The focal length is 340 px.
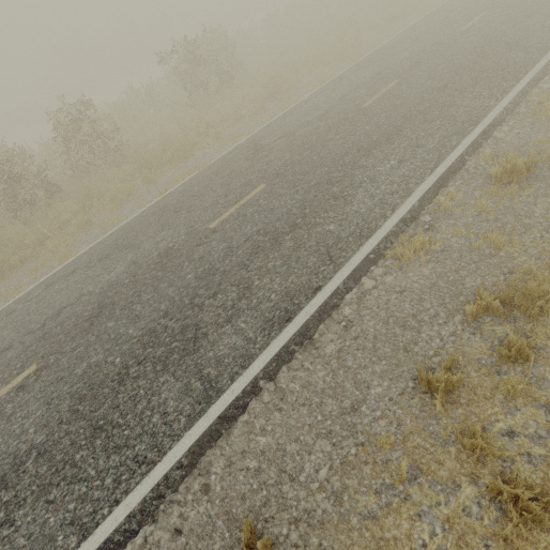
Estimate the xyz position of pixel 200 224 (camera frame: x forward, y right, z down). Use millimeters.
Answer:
(8071, -1659, -1128)

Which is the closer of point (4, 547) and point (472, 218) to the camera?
point (4, 547)

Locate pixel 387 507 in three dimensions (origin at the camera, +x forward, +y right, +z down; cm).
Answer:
(298, 106, 218)

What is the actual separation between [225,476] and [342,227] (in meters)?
4.31

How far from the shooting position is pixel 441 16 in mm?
14571

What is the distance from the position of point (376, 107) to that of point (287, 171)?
3414mm

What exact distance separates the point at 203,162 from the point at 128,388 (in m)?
8.09

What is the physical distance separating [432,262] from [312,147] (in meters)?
5.27

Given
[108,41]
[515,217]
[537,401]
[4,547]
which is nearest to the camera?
[537,401]

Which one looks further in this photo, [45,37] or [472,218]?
[45,37]

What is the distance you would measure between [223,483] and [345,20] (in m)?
24.6

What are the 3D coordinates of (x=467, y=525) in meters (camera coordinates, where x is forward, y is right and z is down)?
(2.66, 1.65, 2.15)

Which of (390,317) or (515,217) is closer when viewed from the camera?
(390,317)

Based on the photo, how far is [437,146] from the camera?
709 cm

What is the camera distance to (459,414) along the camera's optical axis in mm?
3328

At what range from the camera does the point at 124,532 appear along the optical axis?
366 centimetres

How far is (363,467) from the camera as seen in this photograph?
3309 millimetres

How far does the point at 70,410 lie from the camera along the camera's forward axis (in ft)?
16.8

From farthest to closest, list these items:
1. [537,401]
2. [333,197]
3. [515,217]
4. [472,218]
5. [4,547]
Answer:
1. [333,197]
2. [472,218]
3. [515,217]
4. [4,547]
5. [537,401]

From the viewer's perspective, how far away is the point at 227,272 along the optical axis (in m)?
6.30

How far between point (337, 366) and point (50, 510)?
12.5ft

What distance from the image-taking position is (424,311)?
4.42 meters

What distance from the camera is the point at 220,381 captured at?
460 cm
